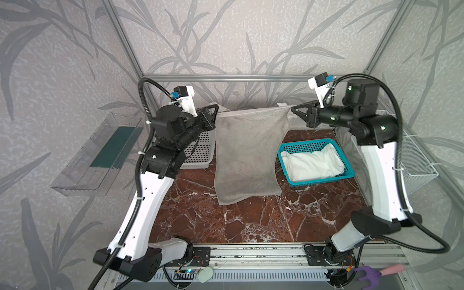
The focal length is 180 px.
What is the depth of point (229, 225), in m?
0.846
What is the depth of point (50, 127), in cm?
53.2
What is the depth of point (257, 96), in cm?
109.5
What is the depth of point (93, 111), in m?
0.682
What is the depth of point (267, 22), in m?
0.794
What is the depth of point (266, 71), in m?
0.968
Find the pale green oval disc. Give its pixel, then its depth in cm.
(205, 275), 70.2 cm
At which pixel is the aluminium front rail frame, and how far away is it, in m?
(235, 266), 0.741 m
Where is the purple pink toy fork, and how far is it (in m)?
(373, 274), 0.712 m
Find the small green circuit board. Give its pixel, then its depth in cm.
(189, 271), 72.6 cm
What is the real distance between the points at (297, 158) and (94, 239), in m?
1.004
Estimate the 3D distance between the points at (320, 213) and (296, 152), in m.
0.360
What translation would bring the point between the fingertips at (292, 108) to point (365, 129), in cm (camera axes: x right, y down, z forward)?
11.4, 8.8, -19.5
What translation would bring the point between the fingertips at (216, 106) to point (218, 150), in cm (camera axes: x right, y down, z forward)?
-2.1, 15.4, 19.4
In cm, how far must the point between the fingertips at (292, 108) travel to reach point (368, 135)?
24.9
